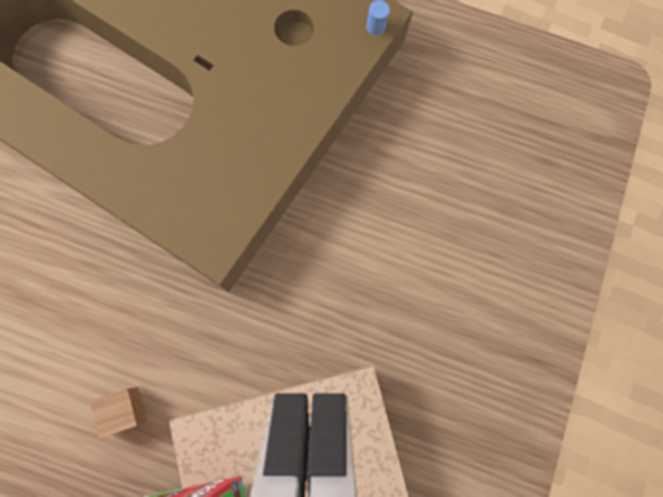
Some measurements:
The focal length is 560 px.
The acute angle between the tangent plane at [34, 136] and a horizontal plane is 0°.
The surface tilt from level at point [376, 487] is 0°.
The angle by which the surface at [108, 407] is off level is 0°.
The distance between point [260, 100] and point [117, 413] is 6.6 in.
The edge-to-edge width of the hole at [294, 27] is 0.8 in.
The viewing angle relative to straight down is 12°.
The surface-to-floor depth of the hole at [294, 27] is 0.4 in.
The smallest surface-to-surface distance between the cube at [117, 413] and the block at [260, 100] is 2.5 in.
